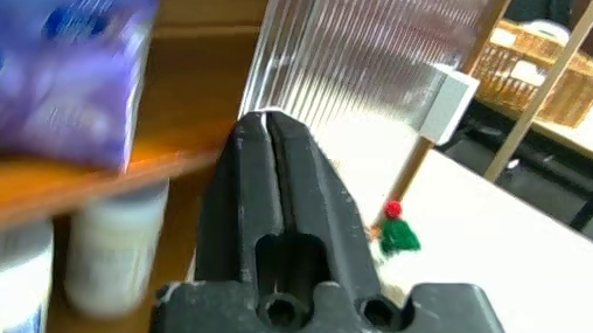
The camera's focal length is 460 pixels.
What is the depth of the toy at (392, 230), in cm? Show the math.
Real span ≈ 2.2 cm
Opposite edges: (380, 237), (407, 223)
Span in the image = √((407 - 380)² + (237 - 223)²) = 30 px
Distance from the camera = focal length × real span / span in the image = 460 × 2.2 / 30 = 33.7 cm
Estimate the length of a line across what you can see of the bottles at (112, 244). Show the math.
Real span ≈ 5.2 cm
Opposite edges: (71, 236), (155, 253)
Span in the image = √((155 - 71)² + (253 - 236)²) = 86 px
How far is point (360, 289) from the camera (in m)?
0.065
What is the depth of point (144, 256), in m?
0.257
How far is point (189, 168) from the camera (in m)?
0.186
